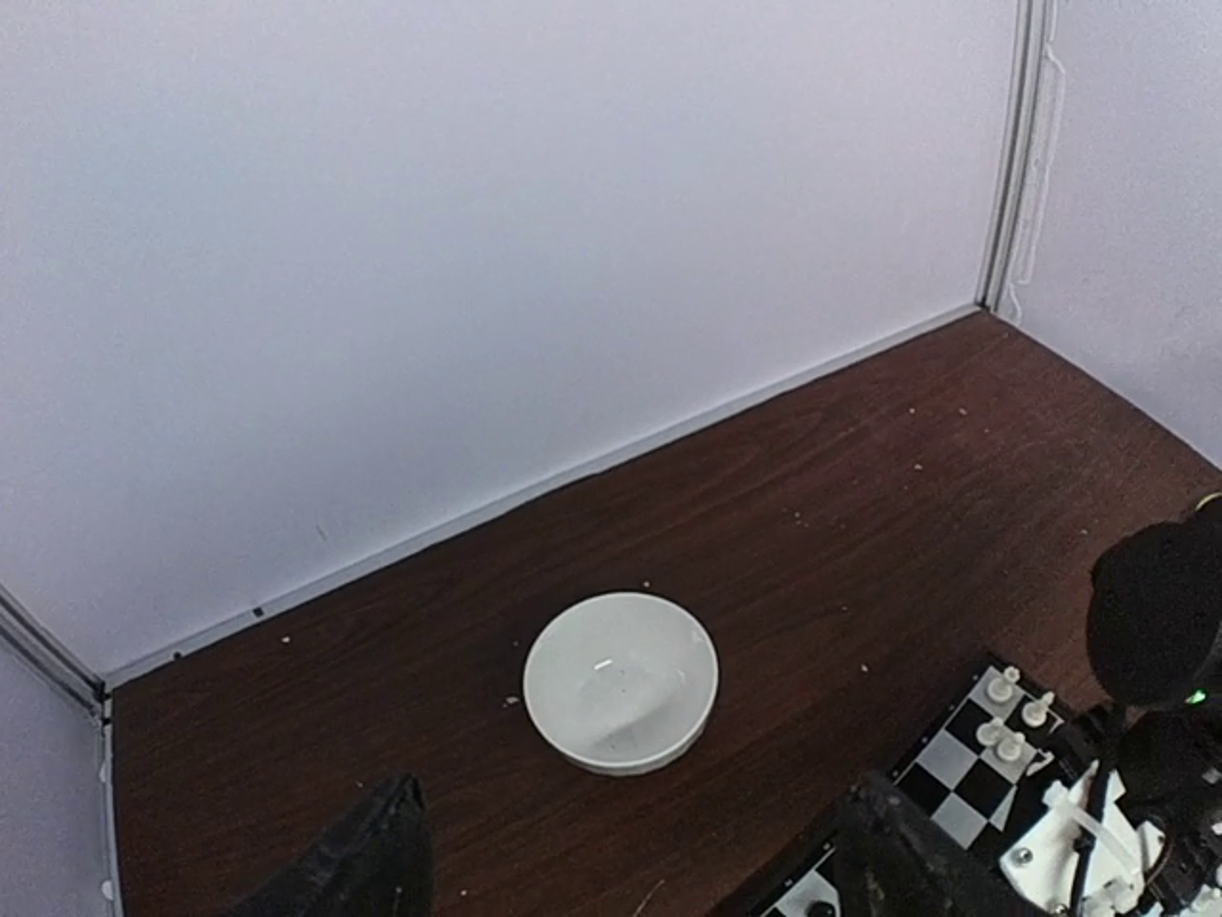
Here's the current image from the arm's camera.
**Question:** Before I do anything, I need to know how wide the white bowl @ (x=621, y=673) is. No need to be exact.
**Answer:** about 12 cm

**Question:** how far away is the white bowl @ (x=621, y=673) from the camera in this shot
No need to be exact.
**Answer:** about 42 cm

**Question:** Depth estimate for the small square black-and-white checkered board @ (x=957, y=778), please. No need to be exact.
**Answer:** about 34 cm

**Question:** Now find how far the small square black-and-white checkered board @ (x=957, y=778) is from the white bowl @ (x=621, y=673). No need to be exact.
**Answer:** about 23 cm

